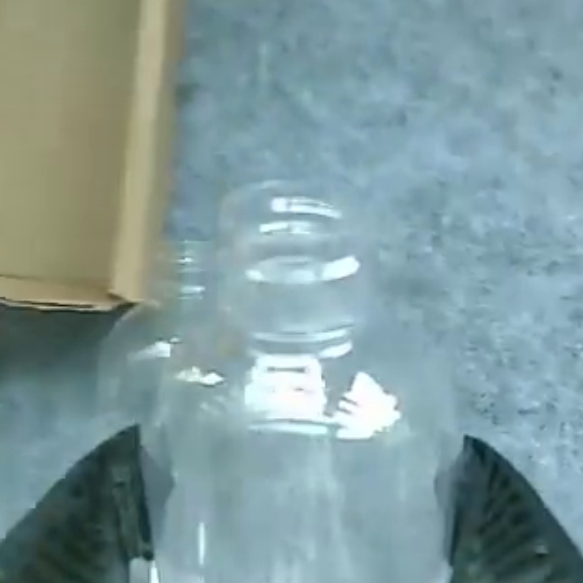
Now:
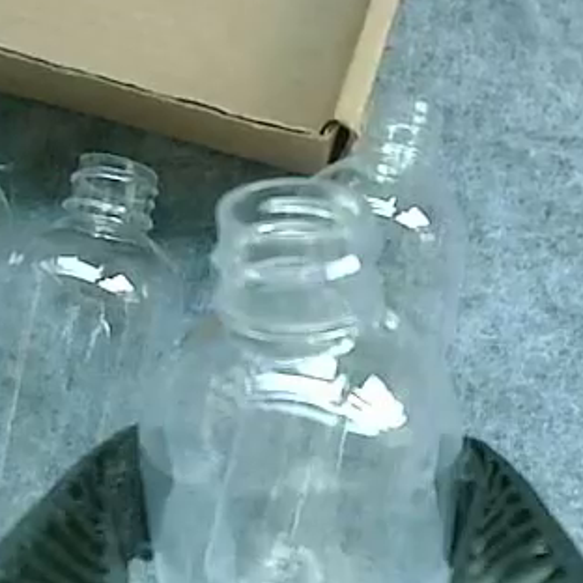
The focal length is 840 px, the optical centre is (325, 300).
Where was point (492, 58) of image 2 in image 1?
[282, 152]
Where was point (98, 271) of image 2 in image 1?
out of view
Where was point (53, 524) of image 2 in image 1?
on the gripper
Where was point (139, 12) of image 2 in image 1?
out of view
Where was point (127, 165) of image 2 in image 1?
out of view
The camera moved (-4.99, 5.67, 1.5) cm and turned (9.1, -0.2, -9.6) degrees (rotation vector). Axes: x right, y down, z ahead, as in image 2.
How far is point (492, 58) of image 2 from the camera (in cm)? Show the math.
Match in image 1: (282, 152)
Lens distortion: small
With the camera's turn undone = (282, 152) rotated by (-9.1, 0.2, 9.6) degrees = (299, 282)
Parallax in y = 282 - 58 = 224 px
Pixels from centre = 282 - 300 = -18 px
Depth = (focal length * move down - pixels from centre * move ahead) / parallax = (840 * 5.67 - (-18) * 1.5) / 224 = (4762.8 - (-27)) / 224 = 4789.8 / 224 = 21.4 cm
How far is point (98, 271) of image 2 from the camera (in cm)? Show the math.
Match in image 1: out of view, so can't triangulate
Depth by eye: about 17.9 cm
